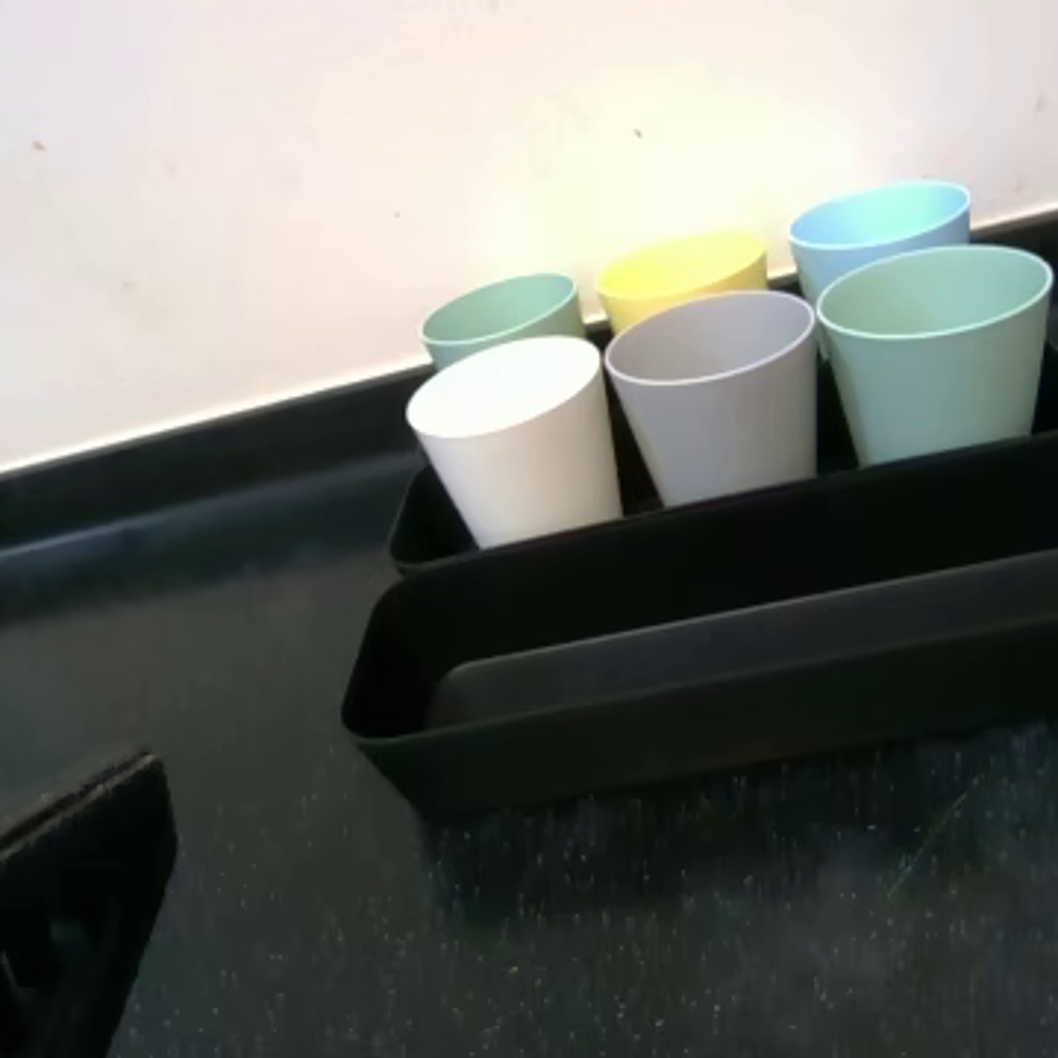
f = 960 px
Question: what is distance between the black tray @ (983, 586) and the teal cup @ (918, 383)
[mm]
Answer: 72 mm

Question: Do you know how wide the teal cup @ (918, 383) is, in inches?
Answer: 2.6 in

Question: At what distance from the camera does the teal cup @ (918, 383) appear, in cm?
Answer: 31.3 cm

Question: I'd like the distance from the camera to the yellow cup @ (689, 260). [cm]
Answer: 45.0 cm

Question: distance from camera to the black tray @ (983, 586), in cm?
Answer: 32.0 cm

